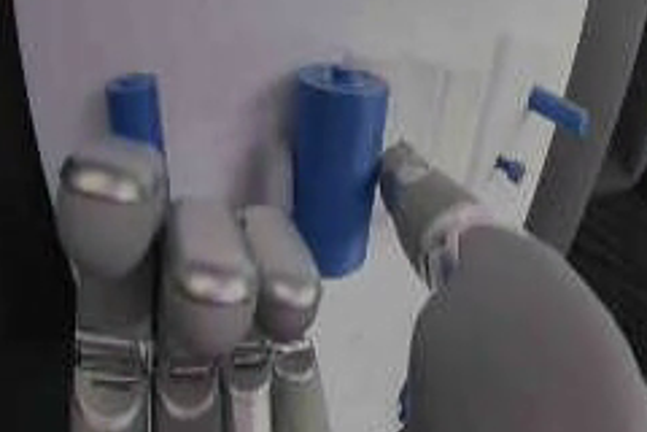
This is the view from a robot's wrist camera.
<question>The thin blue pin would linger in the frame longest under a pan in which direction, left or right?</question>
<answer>right</answer>
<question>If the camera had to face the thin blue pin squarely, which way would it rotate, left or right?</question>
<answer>right</answer>
